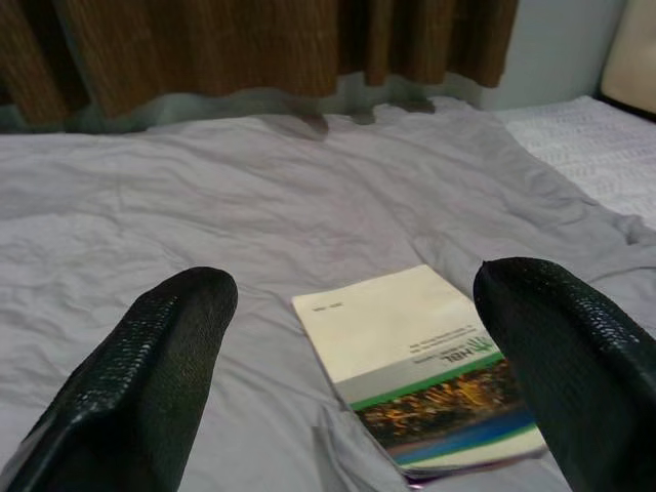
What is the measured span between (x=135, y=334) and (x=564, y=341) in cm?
7.1

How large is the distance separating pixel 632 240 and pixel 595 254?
6.4 centimetres

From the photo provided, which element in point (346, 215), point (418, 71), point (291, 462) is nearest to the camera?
point (291, 462)

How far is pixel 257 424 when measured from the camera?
36.5 cm

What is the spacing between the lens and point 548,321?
0.246 feet

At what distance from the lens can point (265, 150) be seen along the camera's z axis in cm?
82.7

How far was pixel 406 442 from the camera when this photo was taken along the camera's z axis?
0.320 metres

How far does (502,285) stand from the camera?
92mm

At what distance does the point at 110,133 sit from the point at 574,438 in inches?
39.36

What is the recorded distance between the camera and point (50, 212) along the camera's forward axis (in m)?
0.634

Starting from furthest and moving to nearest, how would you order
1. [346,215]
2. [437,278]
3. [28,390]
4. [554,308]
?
[346,215]
[437,278]
[28,390]
[554,308]

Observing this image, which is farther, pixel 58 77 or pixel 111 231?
pixel 58 77

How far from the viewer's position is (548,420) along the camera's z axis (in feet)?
0.251

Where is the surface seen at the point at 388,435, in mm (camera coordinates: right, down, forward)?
(46, 148, 327)

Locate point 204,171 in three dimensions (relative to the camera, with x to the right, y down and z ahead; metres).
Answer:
(-0.227, -0.136, 0.749)

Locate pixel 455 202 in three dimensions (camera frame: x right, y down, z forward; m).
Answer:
(0.206, -0.074, 0.686)

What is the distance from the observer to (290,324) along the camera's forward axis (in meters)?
0.471

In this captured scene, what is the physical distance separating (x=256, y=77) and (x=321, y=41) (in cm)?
17.9

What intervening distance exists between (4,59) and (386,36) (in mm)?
682

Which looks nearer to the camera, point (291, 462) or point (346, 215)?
point (291, 462)

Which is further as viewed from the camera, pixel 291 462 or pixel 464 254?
pixel 464 254

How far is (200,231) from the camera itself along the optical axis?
610 millimetres

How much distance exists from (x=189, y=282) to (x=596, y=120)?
3.896ft
